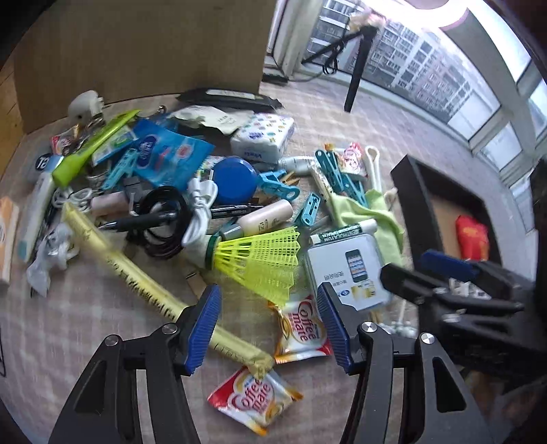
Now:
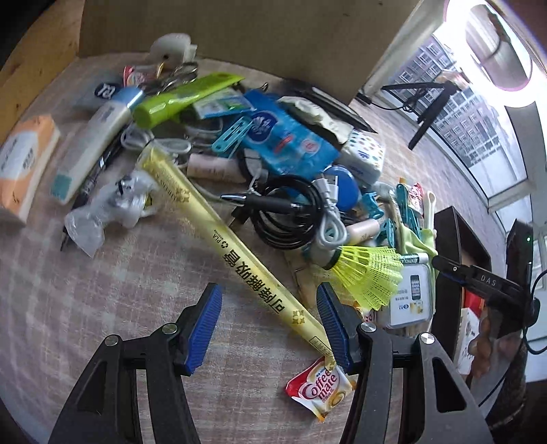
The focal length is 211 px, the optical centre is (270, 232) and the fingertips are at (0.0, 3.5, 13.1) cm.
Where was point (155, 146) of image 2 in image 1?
[69, 200]
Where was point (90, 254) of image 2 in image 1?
[44, 295]
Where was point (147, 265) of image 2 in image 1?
[80, 295]
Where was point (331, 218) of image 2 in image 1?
[194, 217]
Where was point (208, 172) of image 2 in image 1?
[105, 209]
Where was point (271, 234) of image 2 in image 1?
[152, 248]
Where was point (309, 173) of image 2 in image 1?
[185, 177]
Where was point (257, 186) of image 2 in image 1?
[139, 208]
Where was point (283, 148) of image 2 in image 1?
[162, 163]
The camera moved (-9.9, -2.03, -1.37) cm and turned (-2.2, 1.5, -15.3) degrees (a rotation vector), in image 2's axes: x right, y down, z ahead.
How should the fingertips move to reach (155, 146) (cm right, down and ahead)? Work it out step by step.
Same point in image 1: (69, 200)
Lens distortion: too large to triangulate
Estimated depth ≈ 15.1 cm
Right of the camera ≈ -9.9 cm
Down from the camera ≈ -7.4 cm
Offset = (right, down, depth) - fingertips = (-9.9, -7.4, 15.1) - (0.0, 3.5, 13.1) = (-9.9, -10.9, 2.0) cm
Between the fingers? no
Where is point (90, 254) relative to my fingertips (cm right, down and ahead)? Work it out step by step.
Same point in image 1: (44, 295)
Lens distortion: too large to triangulate
Estimated depth ≈ 11.3 cm
Right of the camera ≈ -13.3 cm
Down from the camera ≈ 1.7 cm
Offset = (right, down, depth) - fingertips = (-13.3, 1.7, 11.3) - (0.0, 3.5, 13.1) = (-13.3, -1.8, -1.8) cm
Between the fingers? no
